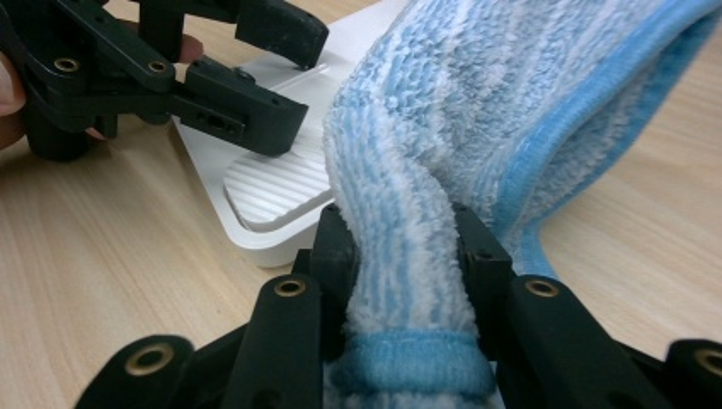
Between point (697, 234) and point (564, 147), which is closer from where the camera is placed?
point (564, 147)

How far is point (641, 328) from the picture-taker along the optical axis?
0.368ft

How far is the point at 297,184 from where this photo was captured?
0.135 metres

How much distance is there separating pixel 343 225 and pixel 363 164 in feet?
0.049

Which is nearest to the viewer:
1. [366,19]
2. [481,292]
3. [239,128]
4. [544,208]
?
[481,292]

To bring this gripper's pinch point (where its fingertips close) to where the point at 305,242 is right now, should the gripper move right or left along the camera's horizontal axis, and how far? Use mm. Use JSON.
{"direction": "left", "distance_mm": 28}

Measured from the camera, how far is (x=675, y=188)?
139mm

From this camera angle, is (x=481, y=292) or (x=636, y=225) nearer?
(x=481, y=292)

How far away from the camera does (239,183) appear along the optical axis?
0.139m

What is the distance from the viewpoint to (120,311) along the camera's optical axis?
0.137 m

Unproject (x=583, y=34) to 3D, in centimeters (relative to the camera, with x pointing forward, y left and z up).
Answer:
(8.3, -5.0, 3.8)

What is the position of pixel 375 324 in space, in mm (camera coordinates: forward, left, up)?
(67, -3, -22)

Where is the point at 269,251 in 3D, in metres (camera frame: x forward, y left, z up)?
(0.127, 0.031, -0.016)

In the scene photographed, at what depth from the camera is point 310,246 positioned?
0.134 metres

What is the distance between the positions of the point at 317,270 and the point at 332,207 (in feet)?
0.082

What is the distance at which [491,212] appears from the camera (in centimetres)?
9.5

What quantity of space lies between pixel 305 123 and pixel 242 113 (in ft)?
0.115

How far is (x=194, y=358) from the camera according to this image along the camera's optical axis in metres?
0.060

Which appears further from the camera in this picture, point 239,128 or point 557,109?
point 239,128

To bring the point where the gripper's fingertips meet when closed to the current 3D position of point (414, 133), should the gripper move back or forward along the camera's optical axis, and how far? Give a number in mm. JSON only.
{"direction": "back", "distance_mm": 27}

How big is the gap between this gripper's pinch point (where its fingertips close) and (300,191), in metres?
0.039

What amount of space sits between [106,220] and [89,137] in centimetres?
6.0

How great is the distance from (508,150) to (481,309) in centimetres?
4.0

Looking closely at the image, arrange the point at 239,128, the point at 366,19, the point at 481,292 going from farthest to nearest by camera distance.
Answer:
1. the point at 366,19
2. the point at 239,128
3. the point at 481,292

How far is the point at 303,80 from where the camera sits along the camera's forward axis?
0.181 metres

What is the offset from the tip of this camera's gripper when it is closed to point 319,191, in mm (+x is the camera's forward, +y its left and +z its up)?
(20, 24, 11)
